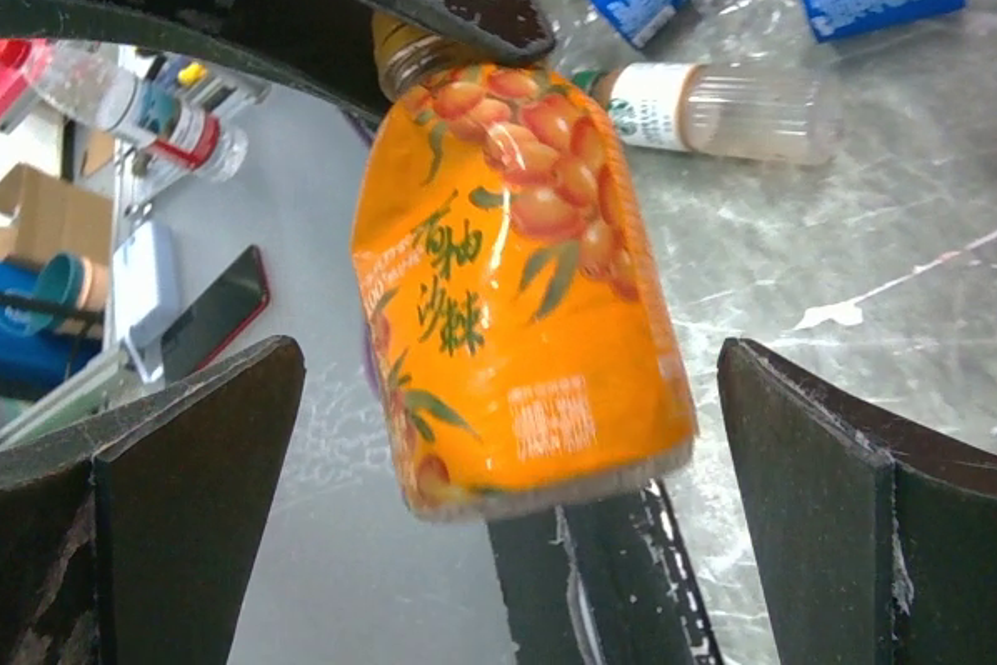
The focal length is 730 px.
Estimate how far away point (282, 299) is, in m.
0.650
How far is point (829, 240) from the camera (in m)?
0.399
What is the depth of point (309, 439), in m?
0.574
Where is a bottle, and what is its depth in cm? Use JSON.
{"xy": [747, 110], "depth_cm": 40.0}
